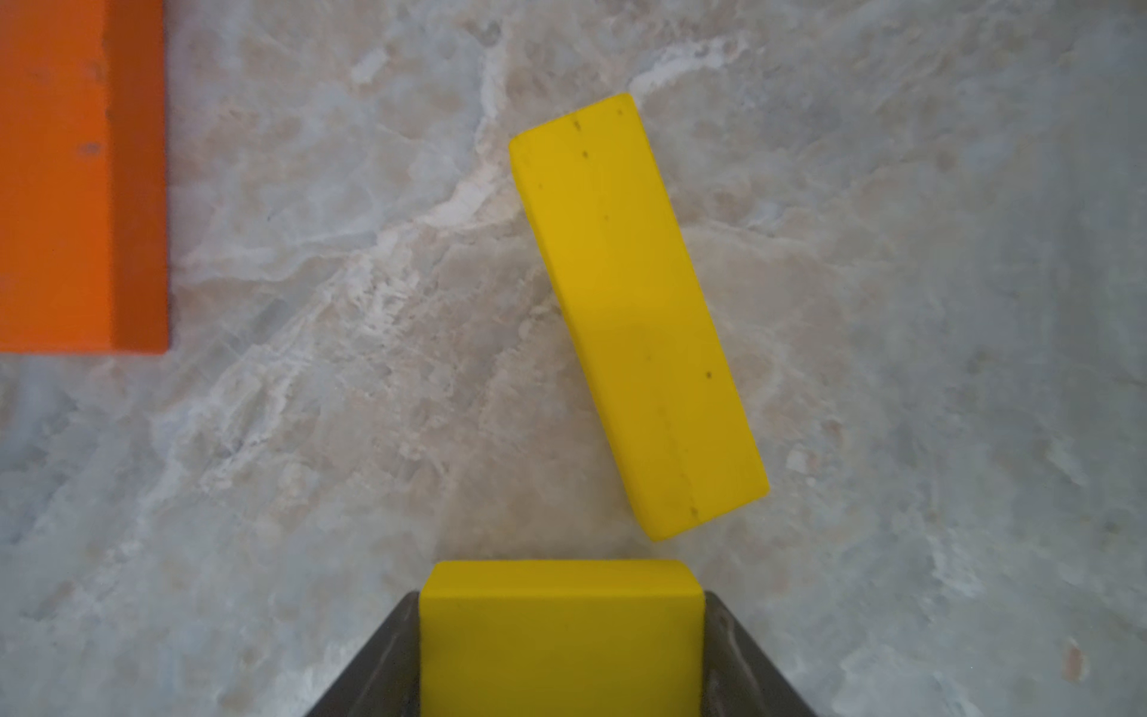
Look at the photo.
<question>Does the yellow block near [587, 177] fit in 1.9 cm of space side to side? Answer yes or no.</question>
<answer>No</answer>
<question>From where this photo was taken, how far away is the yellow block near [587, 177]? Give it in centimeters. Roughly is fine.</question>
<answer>9</answer>
